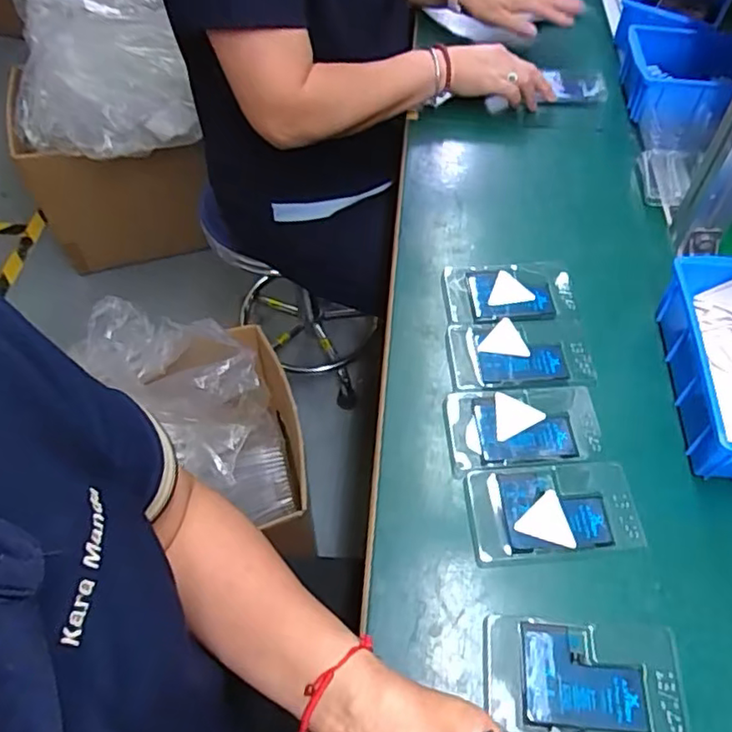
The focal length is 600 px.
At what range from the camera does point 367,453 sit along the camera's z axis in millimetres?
1361

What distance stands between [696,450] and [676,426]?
58 millimetres

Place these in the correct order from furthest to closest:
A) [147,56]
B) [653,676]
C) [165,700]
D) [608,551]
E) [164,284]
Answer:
[164,284] > [147,56] > [608,551] > [653,676] > [165,700]

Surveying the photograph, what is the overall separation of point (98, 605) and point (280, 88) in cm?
57.4

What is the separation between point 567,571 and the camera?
17.04 inches

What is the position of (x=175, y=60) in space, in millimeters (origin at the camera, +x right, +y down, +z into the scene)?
(-355, -573, 1147)

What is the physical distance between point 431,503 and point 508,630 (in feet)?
0.354

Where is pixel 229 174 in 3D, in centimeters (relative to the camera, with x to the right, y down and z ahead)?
(-19.0, -26.9, 85.4)

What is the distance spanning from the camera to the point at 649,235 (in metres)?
0.639

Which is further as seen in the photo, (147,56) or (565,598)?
(147,56)

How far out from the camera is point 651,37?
2.556 ft

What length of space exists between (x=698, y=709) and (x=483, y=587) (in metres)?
0.154

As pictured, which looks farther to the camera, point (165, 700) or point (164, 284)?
point (164, 284)

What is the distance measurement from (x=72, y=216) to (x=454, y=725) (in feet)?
5.183

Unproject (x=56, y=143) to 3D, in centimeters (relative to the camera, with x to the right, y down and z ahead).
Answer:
(-63.1, -45.6, 126.8)

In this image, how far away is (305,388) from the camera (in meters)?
1.377

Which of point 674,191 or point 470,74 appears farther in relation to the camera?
point 470,74

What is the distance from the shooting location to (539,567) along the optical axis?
436 millimetres

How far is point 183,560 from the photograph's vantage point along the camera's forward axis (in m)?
0.412

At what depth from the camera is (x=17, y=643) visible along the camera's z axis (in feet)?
0.725

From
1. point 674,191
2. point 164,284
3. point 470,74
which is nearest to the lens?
point 674,191

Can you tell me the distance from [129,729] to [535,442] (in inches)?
13.43

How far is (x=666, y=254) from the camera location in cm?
62.1
